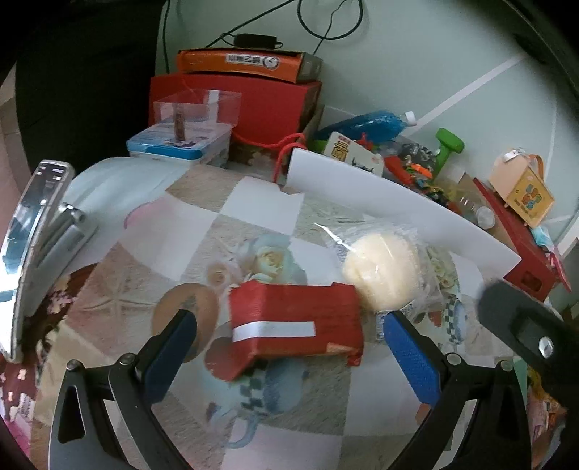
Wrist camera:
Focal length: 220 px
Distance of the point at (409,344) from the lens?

Estimated at 3.2 in.

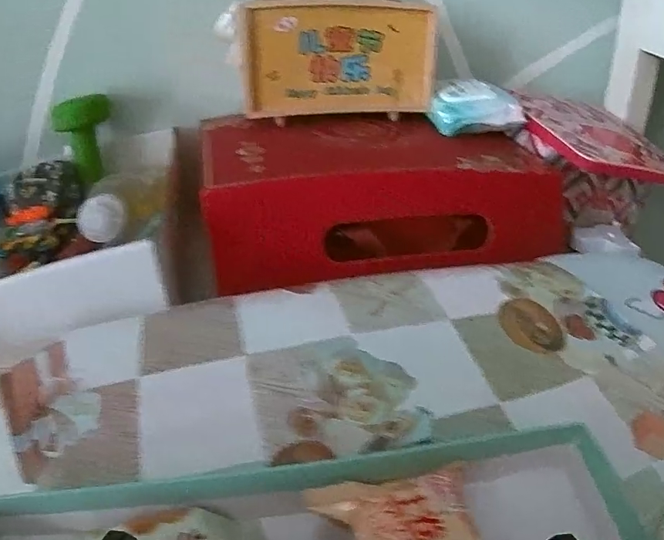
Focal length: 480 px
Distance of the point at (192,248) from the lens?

Estimated at 15.9 in.

